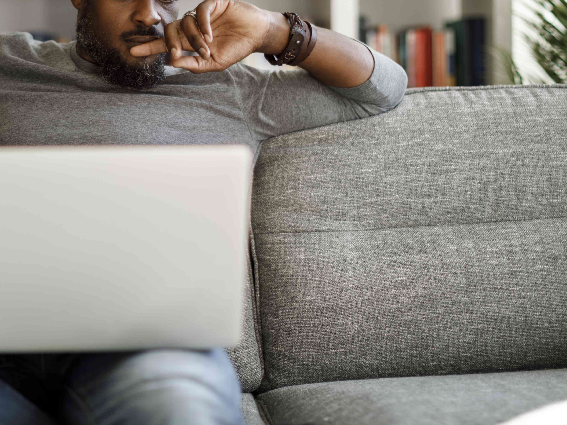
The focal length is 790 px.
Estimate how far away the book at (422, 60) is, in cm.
297.1
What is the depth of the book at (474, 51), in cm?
293.0
